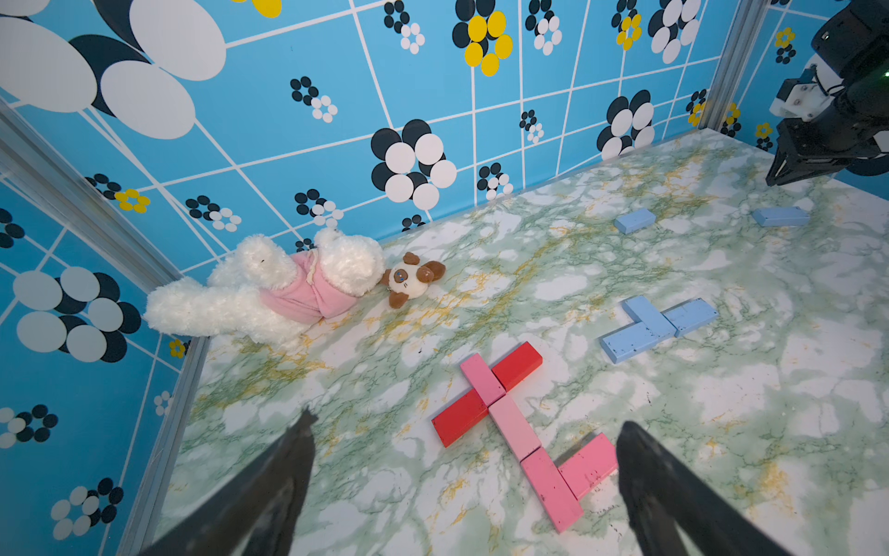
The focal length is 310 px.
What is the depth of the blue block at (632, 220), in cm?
53.3
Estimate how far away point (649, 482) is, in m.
0.078
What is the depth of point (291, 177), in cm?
53.4
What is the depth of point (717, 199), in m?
0.570
